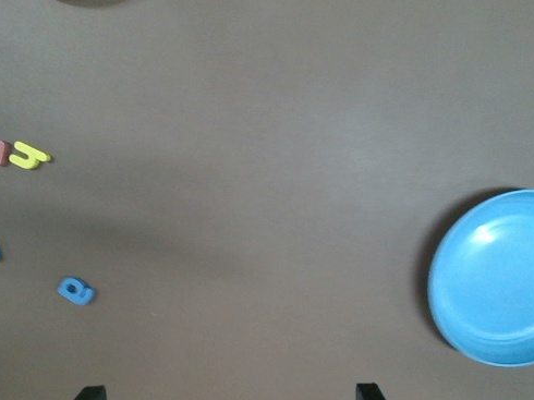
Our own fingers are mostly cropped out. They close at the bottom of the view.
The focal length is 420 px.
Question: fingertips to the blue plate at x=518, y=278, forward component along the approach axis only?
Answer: 30.1 cm forward.

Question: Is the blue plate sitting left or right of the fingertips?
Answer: Right for the blue plate.

